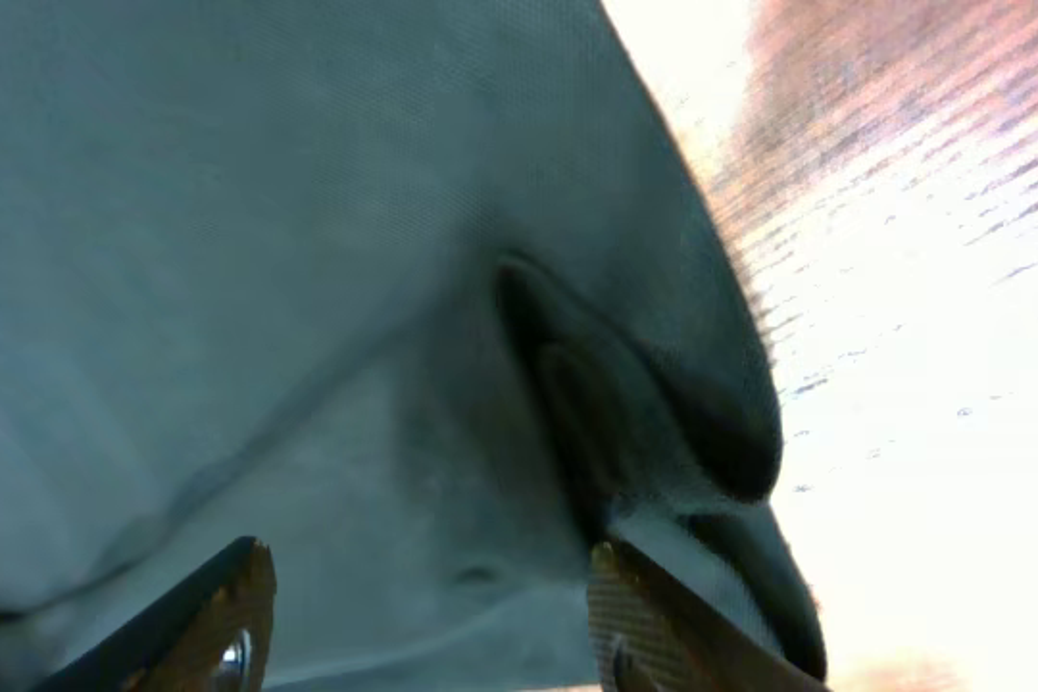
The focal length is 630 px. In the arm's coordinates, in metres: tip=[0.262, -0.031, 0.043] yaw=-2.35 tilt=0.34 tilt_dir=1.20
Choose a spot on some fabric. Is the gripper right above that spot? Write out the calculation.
Fabric: at (179, 202)
Spot straight below the gripper: (504, 383)
Offset right in the picture: about -0.077 m
Offset up in the picture: about 0.032 m
Picture right, in the arm's axes = (cos(yaw), sin(yaw)) = (cos(-2.35), sin(-2.35)) = (-0.703, -0.711)
Picture up, in the arm's axes = (-sin(yaw), cos(yaw)) = (0.711, -0.703)
Move = offset right * picture right + offset up * picture up = -0.077 * (-0.703, -0.711) + 0.032 * (0.711, -0.703) = (0.077, 0.032) m
Target = tip + move = (0.262, -0.031) + (0.077, 0.032) = (0.339, 0.001) m
Distance to move = sqrt(0.077^2 + 0.032^2) = 0.083 m
Lined up (within 0.02 m)? 0.083 >= 0.02, so no
